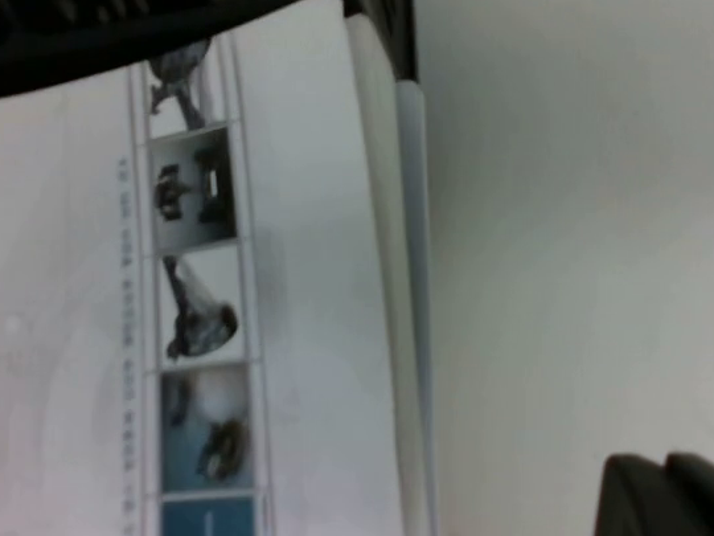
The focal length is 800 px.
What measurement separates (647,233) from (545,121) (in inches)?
1.92

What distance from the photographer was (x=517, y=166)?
0.864 feet

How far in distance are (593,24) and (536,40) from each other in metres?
0.02

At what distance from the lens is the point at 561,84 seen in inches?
10.48

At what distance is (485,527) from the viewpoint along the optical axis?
0.24m

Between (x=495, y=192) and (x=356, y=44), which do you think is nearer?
(x=356, y=44)

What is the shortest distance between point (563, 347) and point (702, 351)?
1.52 inches

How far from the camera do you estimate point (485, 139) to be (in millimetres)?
268

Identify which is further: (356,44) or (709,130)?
(709,130)

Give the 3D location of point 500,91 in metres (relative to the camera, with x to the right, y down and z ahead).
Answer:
(0.047, -0.058, 0.270)

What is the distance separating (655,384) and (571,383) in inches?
0.92

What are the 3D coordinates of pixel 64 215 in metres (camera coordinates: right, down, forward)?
(-0.074, -0.013, 0.204)

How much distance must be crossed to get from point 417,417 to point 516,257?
0.09 m

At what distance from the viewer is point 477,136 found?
0.882 feet

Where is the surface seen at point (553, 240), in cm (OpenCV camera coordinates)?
(6.2, -0.9, 25.5)

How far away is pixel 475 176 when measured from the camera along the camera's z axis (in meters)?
0.27

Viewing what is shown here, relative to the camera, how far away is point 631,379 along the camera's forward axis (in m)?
0.24

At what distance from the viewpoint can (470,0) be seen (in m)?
0.28

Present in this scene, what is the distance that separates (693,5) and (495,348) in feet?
0.41

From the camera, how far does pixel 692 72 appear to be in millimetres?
257
